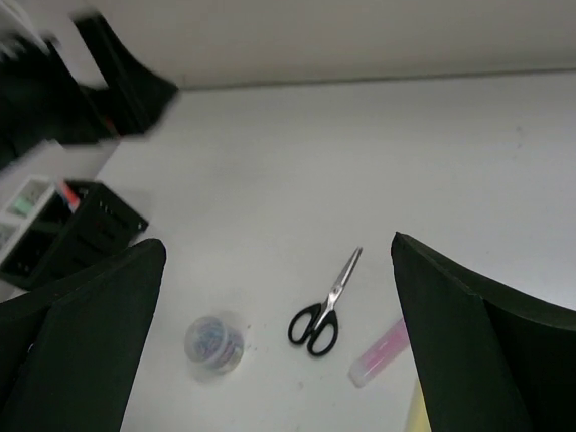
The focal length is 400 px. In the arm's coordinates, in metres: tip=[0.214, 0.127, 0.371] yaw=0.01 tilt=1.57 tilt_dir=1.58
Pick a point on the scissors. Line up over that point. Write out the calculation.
Scissors: pixel (323, 315)
Going straight down, the gripper lands at: (410, 418)
Offset right in the image ≈ -0.085 m
Offset up in the image ≈ 0.124 m
Image right, in the arm's axes = (cos(yaw), sin(yaw)) = (cos(0.01), sin(0.01)) = (1.000, 0.010)
Image up, in the arm's axes = (-sin(yaw), cos(yaw)) = (-0.010, 1.000)
Move = offset right × image right + offset up × image up = -0.085 × (1.000, 0.010) + 0.124 × (-0.010, 1.000) = (-0.086, 0.123) m
Goal = tip + move = (0.214, 0.127) + (-0.086, 0.123) = (0.128, 0.250) m
Length of the move = √((-0.086)² + 0.123²) = 0.150 m
Lined up already (within 0.02 m)? 0.150 ≥ 0.02, so no
